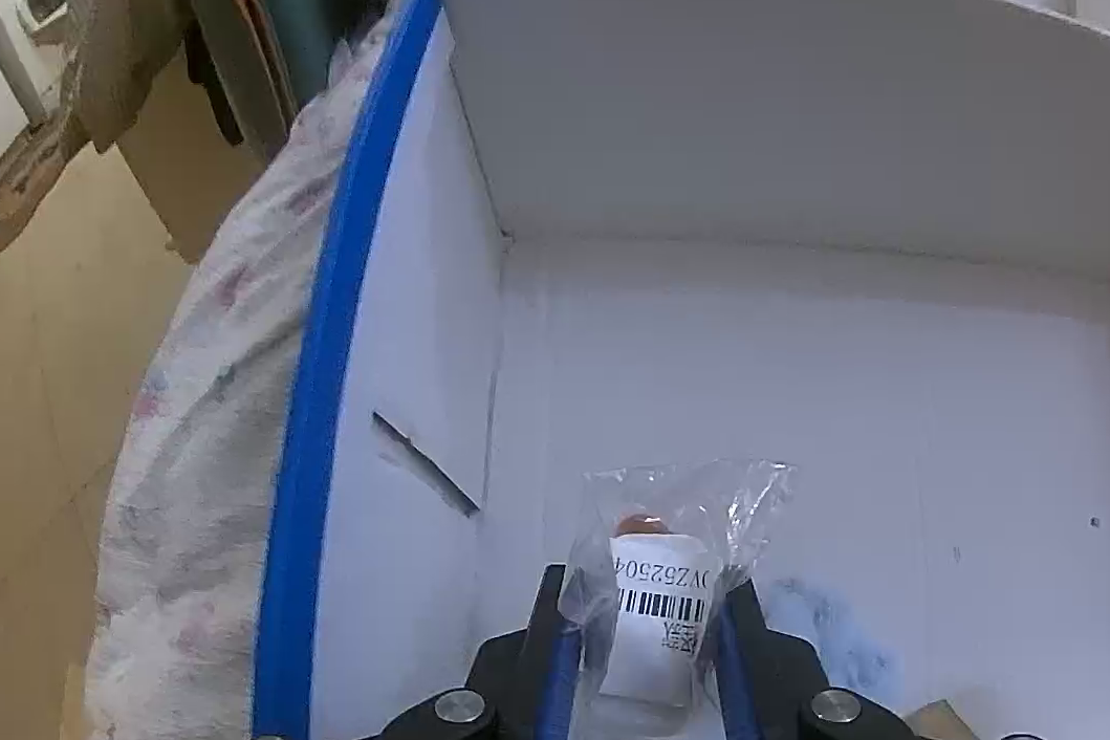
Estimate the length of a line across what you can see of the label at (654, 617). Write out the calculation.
Physical size ≈ 1.5 cm
Edges: (617, 615), (705, 621)
Apparent size = √((705 - 617)² + (621 - 615)²) = 88 px
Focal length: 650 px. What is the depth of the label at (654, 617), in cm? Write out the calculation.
Distance from the camera = focal length × physical size / apparent size = 650 × 1.5 / 88 = 11.1 cm
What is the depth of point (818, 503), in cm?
20.6
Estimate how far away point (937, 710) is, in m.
0.171
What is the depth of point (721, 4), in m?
0.141
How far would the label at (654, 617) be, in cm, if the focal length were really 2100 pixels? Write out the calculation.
Distance from the camera = focal length × physical size / apparent size = 2100 × 1.5 / 88 = 35.8 cm
